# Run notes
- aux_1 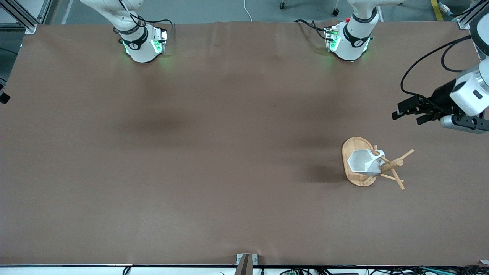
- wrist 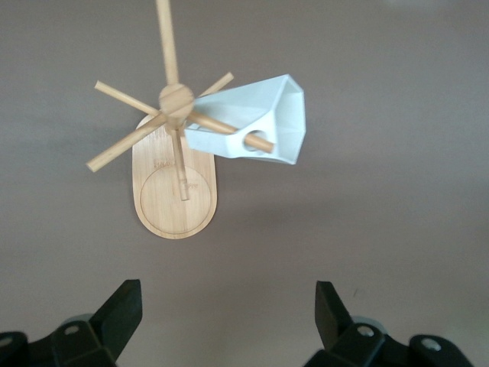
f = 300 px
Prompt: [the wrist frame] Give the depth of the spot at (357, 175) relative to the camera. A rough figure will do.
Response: 59 centimeters

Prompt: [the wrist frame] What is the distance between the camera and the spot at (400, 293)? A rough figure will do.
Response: 66 centimeters

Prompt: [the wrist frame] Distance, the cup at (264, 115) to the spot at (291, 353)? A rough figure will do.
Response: 54 centimeters

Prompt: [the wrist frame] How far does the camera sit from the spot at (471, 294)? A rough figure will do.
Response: 71 centimeters

